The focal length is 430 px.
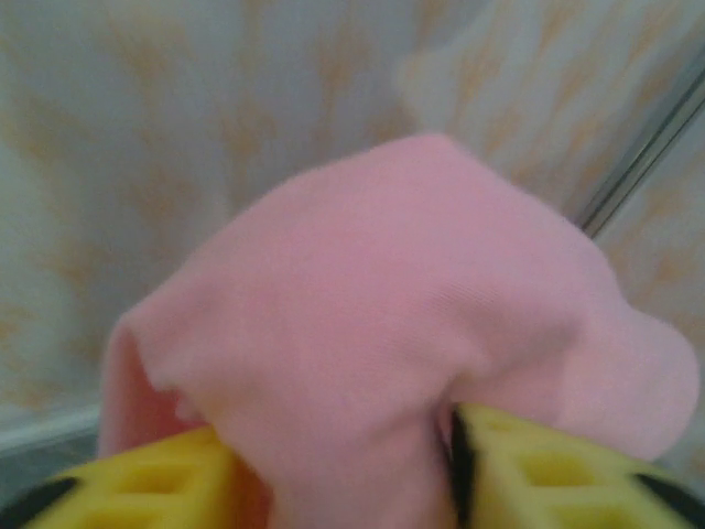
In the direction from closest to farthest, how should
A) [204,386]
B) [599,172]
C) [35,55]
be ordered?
1. [204,386]
2. [35,55]
3. [599,172]

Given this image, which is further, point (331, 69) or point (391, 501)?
point (331, 69)

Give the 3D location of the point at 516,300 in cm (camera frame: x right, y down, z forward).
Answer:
(3.4, 0.7, 8.8)

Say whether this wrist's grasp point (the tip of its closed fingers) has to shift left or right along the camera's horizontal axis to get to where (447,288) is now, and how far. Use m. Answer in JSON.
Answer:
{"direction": "right", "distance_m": 0.018}

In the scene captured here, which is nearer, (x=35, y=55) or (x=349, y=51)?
(x=35, y=55)

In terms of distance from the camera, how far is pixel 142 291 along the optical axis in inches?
16.96

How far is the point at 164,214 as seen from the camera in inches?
14.93

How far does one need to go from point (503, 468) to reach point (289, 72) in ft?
1.09

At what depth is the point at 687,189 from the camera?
57.8 cm

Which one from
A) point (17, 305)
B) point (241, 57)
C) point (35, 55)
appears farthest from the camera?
point (17, 305)

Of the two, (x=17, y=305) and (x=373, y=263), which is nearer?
(x=373, y=263)

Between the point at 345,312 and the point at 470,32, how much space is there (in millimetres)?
380

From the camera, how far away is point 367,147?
16.49 inches

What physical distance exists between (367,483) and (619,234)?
2.386 feet

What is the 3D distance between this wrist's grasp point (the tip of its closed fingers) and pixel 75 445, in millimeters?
504

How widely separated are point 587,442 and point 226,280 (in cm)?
7.0

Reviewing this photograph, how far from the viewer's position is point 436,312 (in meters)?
0.08

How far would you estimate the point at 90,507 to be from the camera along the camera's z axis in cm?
5.8

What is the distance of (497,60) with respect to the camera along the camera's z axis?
0.41 metres

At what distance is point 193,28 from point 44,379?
39.8 centimetres

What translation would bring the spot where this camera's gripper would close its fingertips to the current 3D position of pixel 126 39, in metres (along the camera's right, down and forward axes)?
(-0.143, -0.180, 0.182)

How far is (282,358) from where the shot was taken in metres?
0.07

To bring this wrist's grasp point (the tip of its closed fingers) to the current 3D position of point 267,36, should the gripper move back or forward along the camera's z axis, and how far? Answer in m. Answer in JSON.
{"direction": "forward", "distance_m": 0.216}

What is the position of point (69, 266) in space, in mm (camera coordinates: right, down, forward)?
(-243, 0, 377)

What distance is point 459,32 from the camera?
1.215 ft

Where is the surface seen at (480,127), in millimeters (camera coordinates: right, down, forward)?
(143, -148, 462)

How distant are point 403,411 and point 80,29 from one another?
30.6 centimetres
